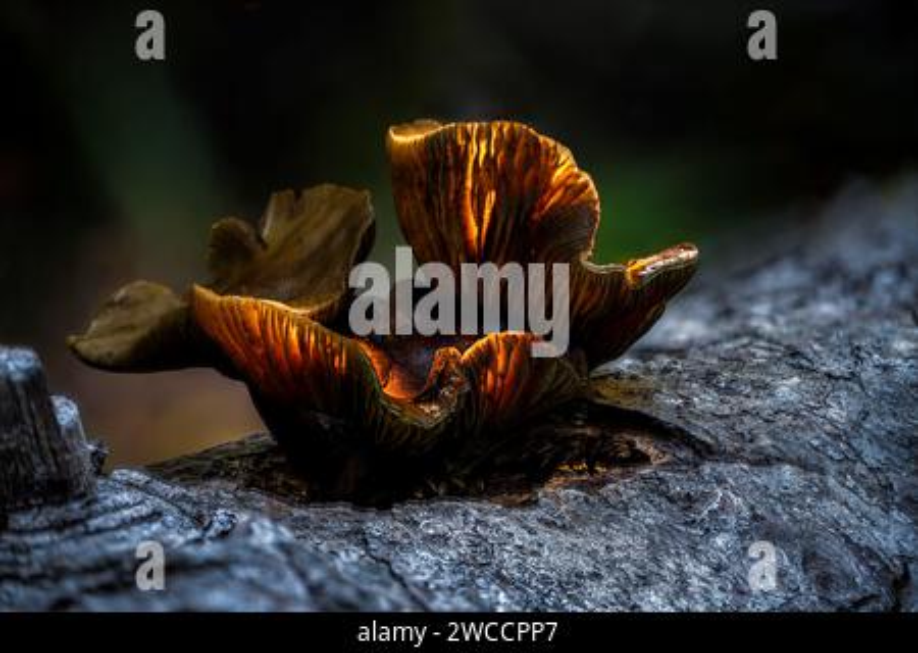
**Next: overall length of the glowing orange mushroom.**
11.5 centimetres

